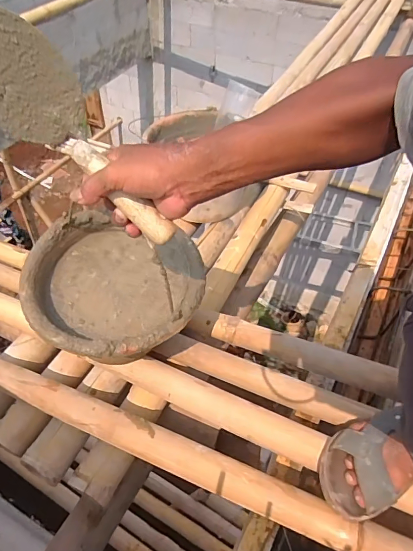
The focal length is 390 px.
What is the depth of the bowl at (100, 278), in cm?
56.8
